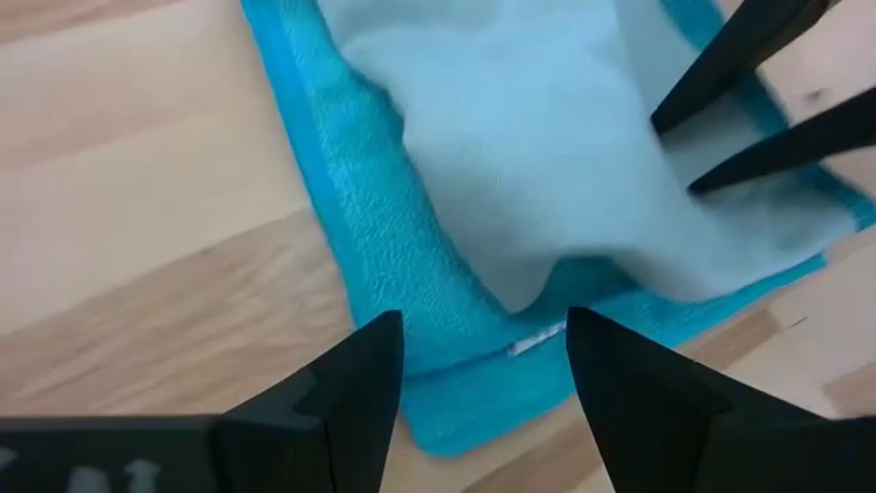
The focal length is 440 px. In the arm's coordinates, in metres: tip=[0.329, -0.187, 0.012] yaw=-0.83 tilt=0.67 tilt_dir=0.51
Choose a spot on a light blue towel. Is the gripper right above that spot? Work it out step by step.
Light blue towel: pixel (548, 151)
Spot straight below the gripper: (469, 334)
Offset right in the picture ≈ 0.020 m
Offset up in the picture ≈ 0.049 m
Picture right, in the arm's axes = (cos(yaw), sin(yaw)) = (cos(-0.83), sin(-0.83)) = (0.675, -0.738)
Picture up, in the arm's axes = (-sin(yaw), cos(yaw)) = (0.738, 0.675)
Move = offset right × picture right + offset up × picture up = 0.020 × (0.675, -0.738) + 0.049 × (0.738, 0.675) = (0.050, 0.018) m
Goal = tip + move = (0.329, -0.187) + (0.050, 0.018) = (0.379, -0.169) m
Distance to move = √(0.050² + 0.018²) = 0.053 m
Lined up (within 0.02 m)? 0.053 ≥ 0.02, so no
